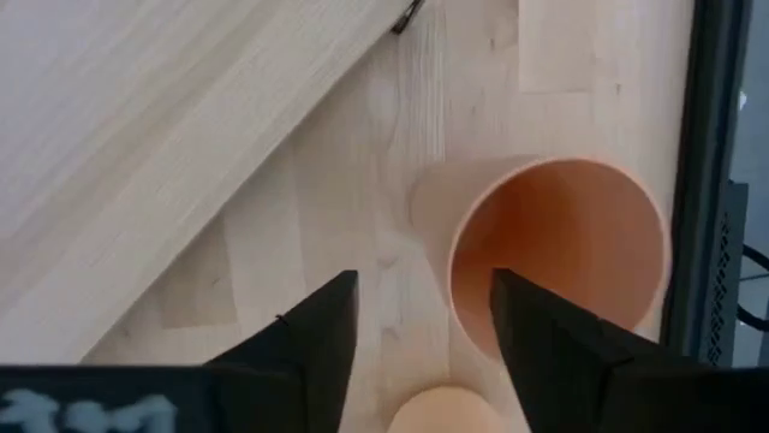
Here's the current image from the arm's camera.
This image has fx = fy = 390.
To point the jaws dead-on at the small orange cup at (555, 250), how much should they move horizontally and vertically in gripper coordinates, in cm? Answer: 6.7 cm right and 2.1 cm down.
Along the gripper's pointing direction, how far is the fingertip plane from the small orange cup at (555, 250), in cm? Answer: Roughly 6.6 cm.
